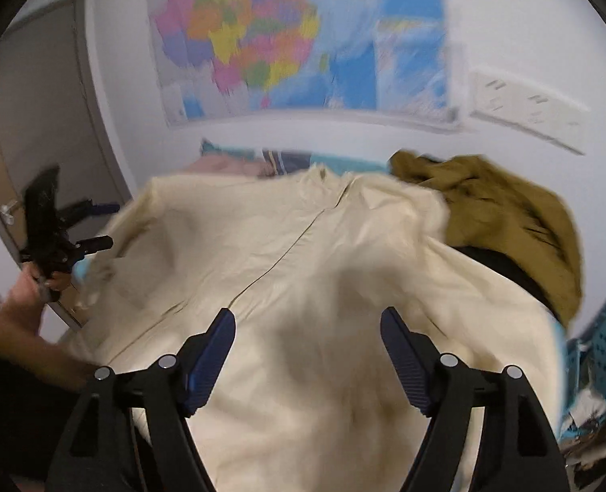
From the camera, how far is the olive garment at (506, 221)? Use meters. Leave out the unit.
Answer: 0.268
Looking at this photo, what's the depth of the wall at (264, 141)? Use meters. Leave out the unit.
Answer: 0.607
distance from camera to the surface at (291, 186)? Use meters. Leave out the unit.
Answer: 0.455
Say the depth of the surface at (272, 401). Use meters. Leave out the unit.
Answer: 0.203
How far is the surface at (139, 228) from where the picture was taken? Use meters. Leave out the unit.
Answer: 0.421
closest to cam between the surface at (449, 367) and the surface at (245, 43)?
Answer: surface at (449, 367)
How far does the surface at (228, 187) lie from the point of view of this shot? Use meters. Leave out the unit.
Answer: 0.452
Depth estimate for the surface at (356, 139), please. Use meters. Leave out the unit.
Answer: 0.479
